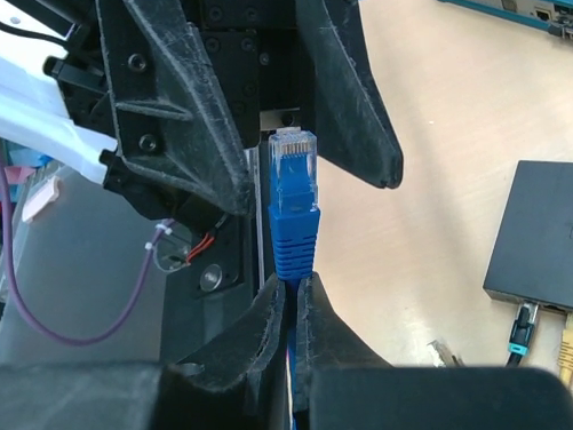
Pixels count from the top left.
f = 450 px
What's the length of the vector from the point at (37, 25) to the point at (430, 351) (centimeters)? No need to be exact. Approximately 34 centimeters.
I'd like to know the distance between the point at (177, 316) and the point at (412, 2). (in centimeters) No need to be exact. Approximately 43 centimeters.
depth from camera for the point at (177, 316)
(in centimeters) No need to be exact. Approximately 49 centimeters.
